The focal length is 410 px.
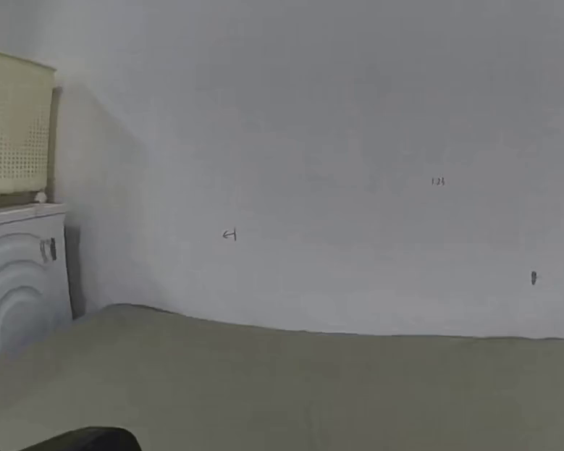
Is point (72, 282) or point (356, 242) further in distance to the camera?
point (72, 282)

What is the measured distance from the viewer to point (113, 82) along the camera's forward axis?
1.384m

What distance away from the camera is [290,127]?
4.094 feet

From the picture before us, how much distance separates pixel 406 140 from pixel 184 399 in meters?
0.917

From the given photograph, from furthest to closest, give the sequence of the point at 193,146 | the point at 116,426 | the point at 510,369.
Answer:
the point at 193,146, the point at 510,369, the point at 116,426

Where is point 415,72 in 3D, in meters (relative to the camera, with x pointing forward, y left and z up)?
(1.143, -0.384, 0.472)

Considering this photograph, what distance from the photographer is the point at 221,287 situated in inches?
53.07

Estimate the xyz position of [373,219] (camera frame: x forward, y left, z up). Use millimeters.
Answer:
(1215, -273, 18)

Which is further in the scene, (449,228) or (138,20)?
(138,20)

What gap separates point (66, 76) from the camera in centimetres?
143.1

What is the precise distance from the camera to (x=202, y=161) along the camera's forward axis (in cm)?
132.8

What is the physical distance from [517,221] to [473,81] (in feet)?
1.499

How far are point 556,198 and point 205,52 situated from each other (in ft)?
4.026

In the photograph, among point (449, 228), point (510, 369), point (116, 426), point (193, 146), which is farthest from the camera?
point (193, 146)

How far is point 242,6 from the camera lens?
4.092 ft

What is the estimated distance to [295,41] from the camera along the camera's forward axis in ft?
3.996

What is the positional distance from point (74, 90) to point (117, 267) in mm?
683

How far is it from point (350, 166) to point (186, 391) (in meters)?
0.778

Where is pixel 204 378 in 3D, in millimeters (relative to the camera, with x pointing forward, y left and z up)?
(868, 182, -333)

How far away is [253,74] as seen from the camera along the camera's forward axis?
1.260 m

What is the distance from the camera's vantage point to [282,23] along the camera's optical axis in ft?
4.010

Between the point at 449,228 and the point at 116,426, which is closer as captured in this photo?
the point at 116,426

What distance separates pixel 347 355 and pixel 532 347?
545mm
